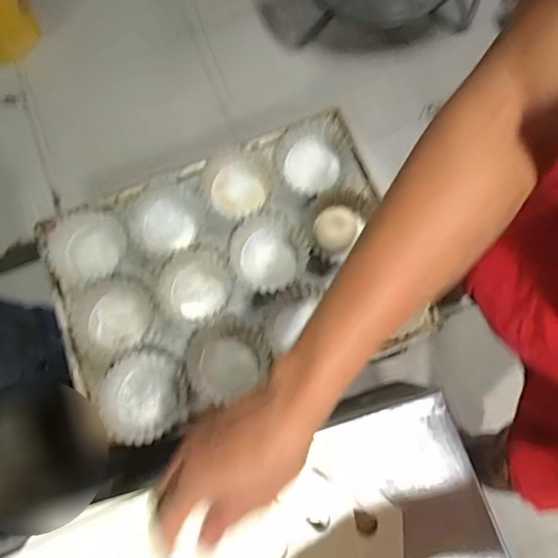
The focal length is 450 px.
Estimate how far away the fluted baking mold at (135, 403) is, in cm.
54.4
